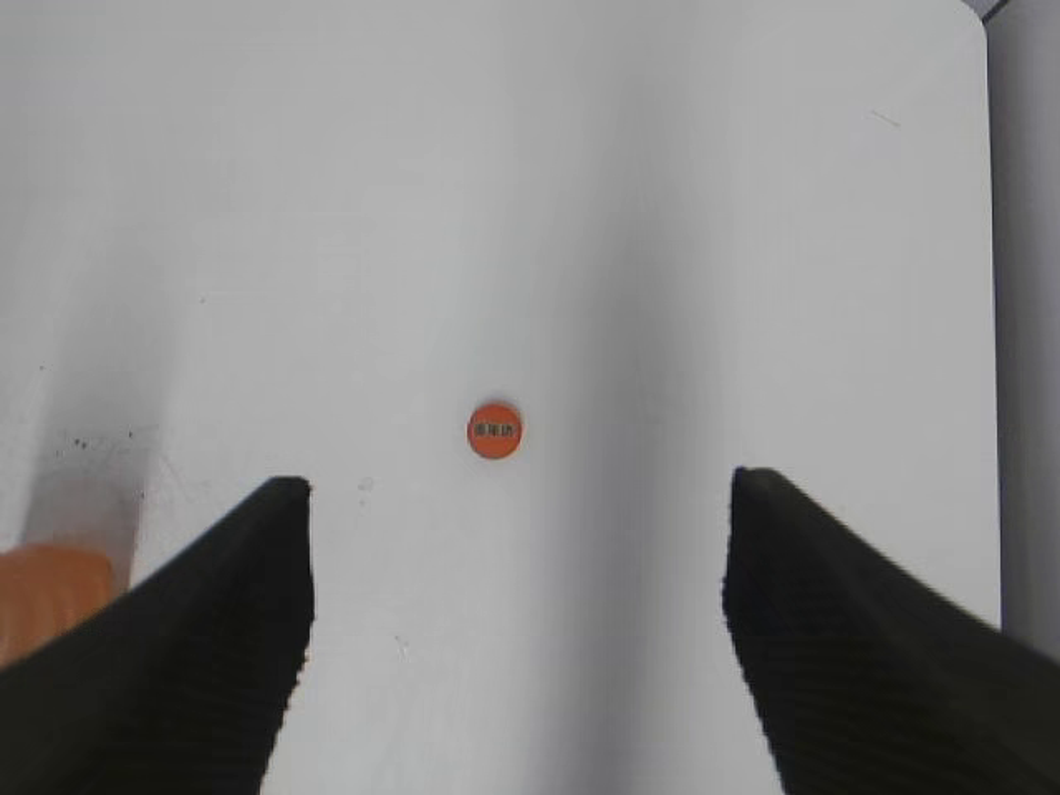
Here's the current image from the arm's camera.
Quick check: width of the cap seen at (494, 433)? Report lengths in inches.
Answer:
1.1 inches
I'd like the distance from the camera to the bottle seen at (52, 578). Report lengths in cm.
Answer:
37.3 centimetres
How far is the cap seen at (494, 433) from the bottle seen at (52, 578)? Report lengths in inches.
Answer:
8.5 inches
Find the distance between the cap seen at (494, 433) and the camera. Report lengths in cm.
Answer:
43.3 centimetres
